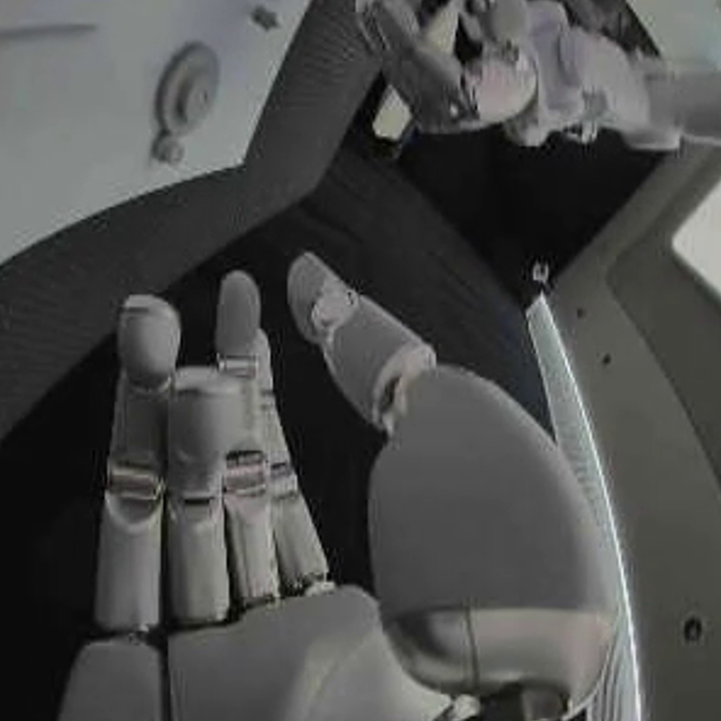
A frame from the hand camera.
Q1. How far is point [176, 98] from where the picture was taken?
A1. 187mm.

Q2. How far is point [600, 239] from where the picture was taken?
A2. 2476mm.

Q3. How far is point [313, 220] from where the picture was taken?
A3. 1418mm.

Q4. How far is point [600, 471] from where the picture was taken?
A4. 1587mm.

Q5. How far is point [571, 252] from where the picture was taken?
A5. 2764mm.

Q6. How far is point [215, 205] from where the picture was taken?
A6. 378mm.

